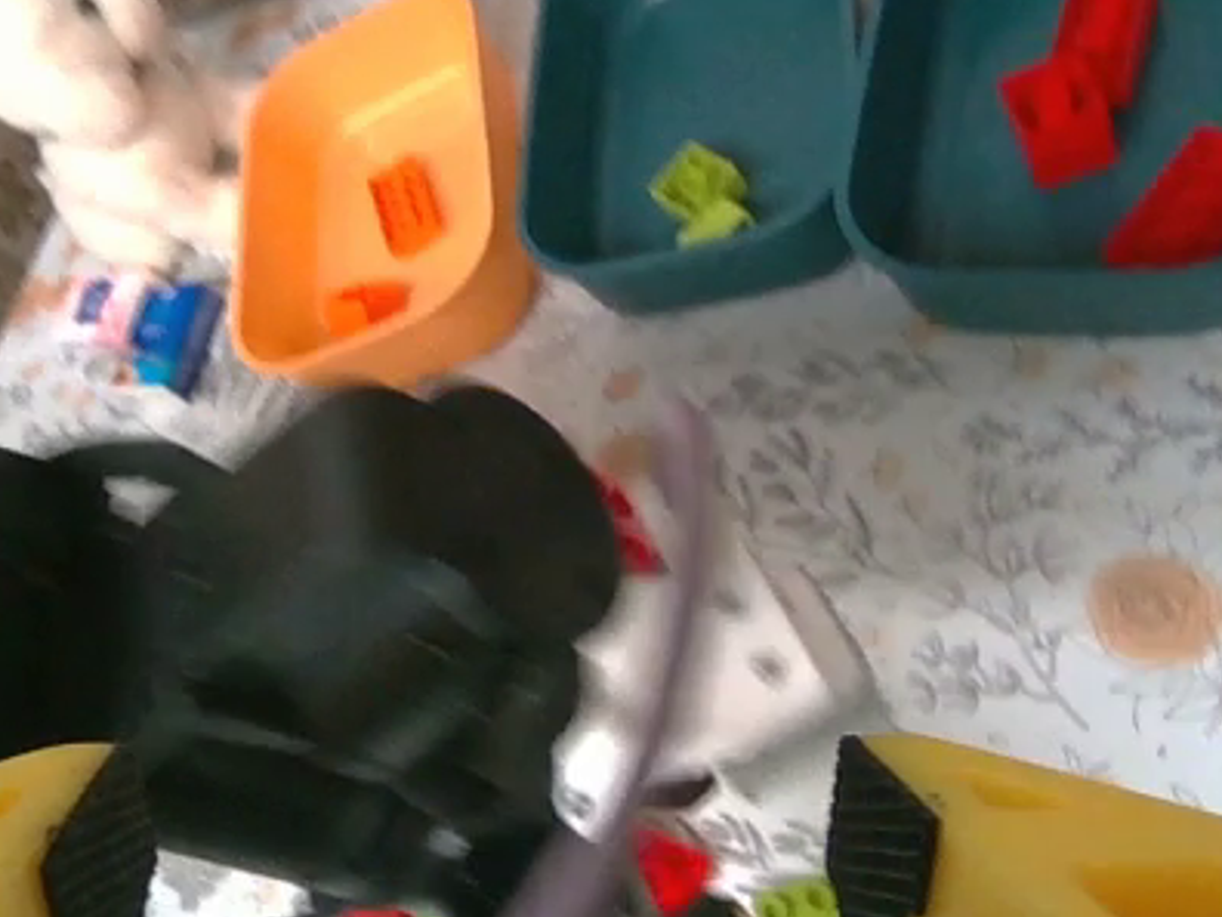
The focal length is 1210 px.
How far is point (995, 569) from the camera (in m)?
0.441
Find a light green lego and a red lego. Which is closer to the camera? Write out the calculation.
Light green lego: pixel (797, 909), depth ≈ 40.4 cm
Red lego: pixel (1059, 106), depth ≈ 47.2 cm
Compare the depths: 40.4 < 47.2
Answer: light green lego
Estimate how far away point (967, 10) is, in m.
0.561
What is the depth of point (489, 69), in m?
0.658
